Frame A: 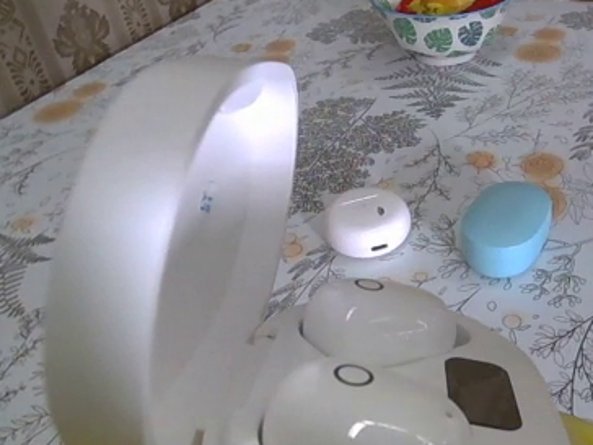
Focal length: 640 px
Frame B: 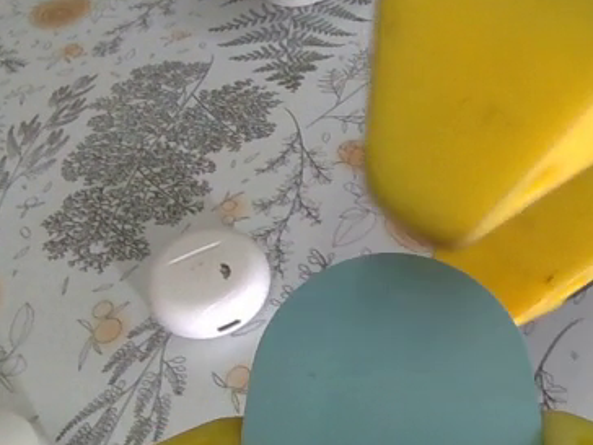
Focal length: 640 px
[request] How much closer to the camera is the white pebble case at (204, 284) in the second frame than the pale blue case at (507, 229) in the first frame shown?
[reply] 7.5 centimeters
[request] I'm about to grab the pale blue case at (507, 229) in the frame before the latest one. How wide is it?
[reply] 4.7 centimeters
